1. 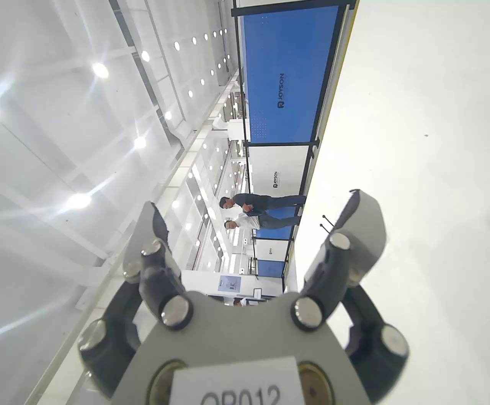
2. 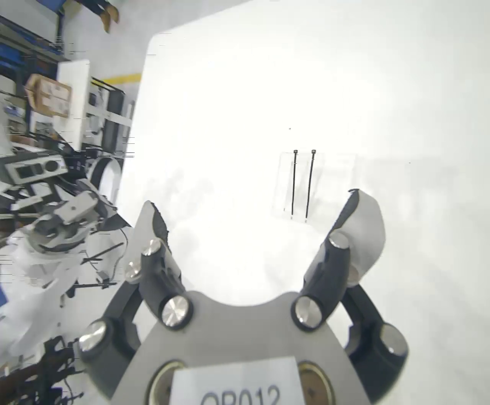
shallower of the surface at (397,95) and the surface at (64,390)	The surface at (397,95)
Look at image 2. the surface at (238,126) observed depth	33 cm
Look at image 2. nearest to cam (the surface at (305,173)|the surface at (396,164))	The surface at (396,164)
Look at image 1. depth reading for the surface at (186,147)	489 cm
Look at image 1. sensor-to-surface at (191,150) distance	491 cm
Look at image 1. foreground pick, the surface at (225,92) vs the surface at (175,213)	The surface at (175,213)
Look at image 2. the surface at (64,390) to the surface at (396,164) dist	574 cm
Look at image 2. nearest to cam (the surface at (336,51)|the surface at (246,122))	The surface at (336,51)
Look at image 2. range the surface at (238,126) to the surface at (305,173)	16 cm
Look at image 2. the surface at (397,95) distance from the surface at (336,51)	10 cm
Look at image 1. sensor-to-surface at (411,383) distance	17 cm
